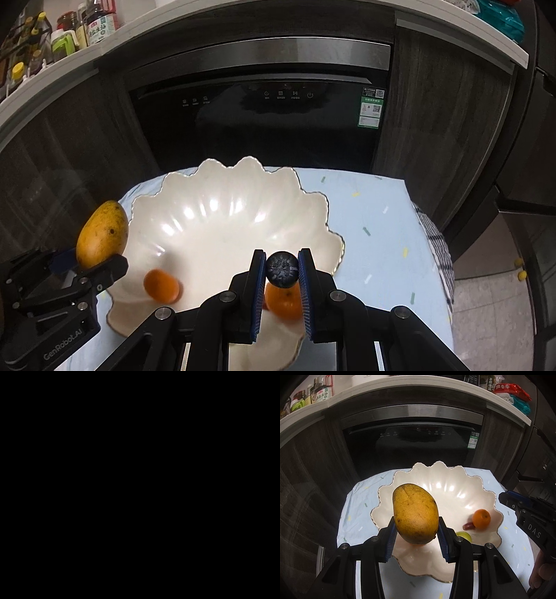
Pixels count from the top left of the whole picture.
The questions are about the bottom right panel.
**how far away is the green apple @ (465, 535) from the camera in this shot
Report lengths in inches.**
The camera is 6.9 in from the green apple @ (465, 535).

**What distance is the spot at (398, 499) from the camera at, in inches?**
That's 4.5 in.

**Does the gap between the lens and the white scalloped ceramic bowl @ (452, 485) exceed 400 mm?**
Nope

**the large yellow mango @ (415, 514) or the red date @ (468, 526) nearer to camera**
Pretty sure it's the large yellow mango.

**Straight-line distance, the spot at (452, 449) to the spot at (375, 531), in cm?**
They're about 42.6 cm apart.

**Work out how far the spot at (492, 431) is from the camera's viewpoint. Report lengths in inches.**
13.1 in from the camera.

